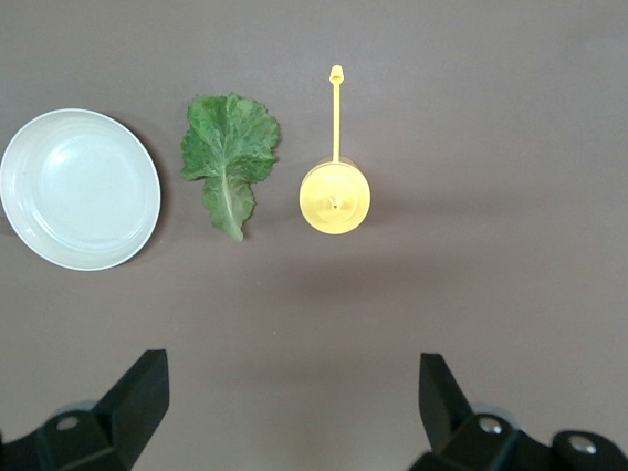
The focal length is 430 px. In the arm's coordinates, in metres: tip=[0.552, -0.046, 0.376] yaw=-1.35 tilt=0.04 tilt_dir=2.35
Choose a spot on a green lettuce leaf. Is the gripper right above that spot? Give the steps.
Green lettuce leaf: at (231, 138)
Going straight down, the gripper lands at: (324, 214)
Offset right in the picture ≈ -0.109 m
Offset up in the picture ≈ 0.094 m
Picture right, in the arm's axes = (cos(yaw), sin(yaw)) = (cos(-1.35), sin(-1.35)) = (0.219, -0.976)
Picture up, in the arm's axes = (-sin(yaw), cos(yaw)) = (0.976, 0.219)
Move = offset right × picture right + offset up × picture up = -0.109 × (0.219, -0.976) + 0.094 × (0.976, 0.219) = (0.068, 0.127) m
Goal = tip + move = (0.552, -0.046) + (0.068, 0.127) = (0.620, 0.081) m
Distance to move = √(0.068² + 0.127²) = 0.144 m
Lined up (within 0.02 m)? 0.144 ≥ 0.02, so no
